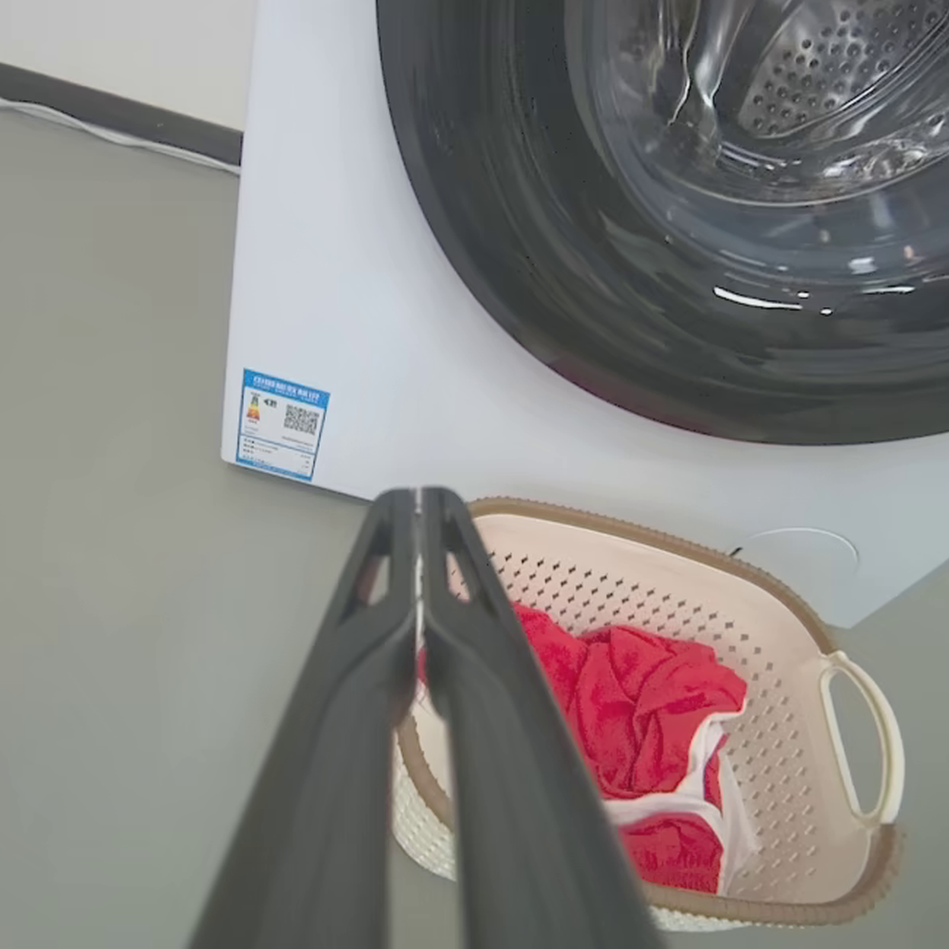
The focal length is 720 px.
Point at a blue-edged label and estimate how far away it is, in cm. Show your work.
Location: (286, 407)
Endpoints: (239, 416), (319, 436)
Size in pixels = sqrt((319 - 239)**2 + (436 - 416)**2) = 82 px
Actual size ~ 7.3 cm
Distance = focal length * actual size / size in pixels = 720 * 7.3 / 82 = 64.1 cm
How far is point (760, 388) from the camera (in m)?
0.47
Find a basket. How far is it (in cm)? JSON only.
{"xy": [589, 567], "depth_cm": 55.7}
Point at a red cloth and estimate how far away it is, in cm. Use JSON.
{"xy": [642, 684], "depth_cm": 52.6}
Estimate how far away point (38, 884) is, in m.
0.42
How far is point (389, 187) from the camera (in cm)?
45.4
